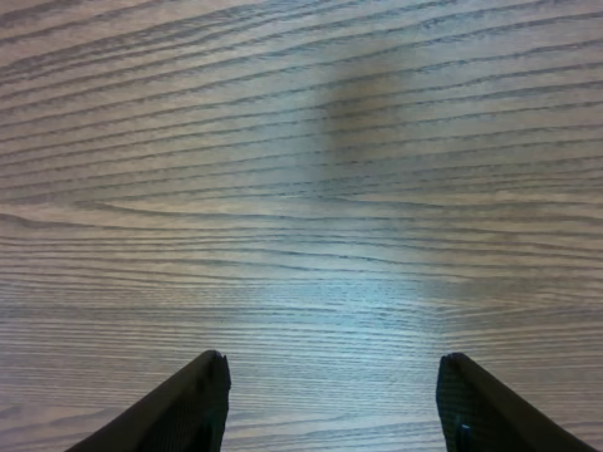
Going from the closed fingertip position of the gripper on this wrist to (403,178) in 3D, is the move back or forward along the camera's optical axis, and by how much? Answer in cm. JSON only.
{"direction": "forward", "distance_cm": 12.0}

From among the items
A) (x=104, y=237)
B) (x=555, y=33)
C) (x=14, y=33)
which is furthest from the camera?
(x=104, y=237)

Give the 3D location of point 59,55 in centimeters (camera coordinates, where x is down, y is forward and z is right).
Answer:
(-8.7, 21.6, -12.3)

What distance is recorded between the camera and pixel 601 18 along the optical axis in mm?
172

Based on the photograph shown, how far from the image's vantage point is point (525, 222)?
8.42 inches

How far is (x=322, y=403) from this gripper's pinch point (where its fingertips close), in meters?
0.211

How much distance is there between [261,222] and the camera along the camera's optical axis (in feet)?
0.778

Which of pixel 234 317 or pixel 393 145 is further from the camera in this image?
pixel 234 317

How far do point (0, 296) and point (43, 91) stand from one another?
0.488 feet

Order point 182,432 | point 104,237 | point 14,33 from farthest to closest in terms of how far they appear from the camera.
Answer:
point 104,237 > point 14,33 > point 182,432

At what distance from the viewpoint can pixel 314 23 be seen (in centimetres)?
19.2

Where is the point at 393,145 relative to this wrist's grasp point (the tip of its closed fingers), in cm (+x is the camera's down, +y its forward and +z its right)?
(-7.6, 11.4, 4.1)

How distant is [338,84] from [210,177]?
0.284 ft

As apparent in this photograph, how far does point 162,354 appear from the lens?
28.7cm

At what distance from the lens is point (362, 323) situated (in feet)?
0.834

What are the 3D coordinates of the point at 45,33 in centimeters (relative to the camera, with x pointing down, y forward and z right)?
(-9.7, 21.3, -12.8)

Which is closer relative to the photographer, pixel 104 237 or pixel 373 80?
pixel 373 80

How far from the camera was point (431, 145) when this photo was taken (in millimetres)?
205

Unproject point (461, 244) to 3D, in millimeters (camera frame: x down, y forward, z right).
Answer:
(10, 224, 91)

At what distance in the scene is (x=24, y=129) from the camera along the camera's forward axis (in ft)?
0.772

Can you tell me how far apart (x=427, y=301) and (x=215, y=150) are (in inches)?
5.96

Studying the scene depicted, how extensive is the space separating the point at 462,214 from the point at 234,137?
13.0 cm

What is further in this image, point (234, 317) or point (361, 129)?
point (234, 317)

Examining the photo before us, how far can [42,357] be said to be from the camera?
0.304 metres

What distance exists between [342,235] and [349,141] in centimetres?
5.4

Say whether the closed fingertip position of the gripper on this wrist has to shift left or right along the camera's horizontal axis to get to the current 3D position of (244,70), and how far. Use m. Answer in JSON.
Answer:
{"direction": "left", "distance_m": 0.035}

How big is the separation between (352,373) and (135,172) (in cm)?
18.5
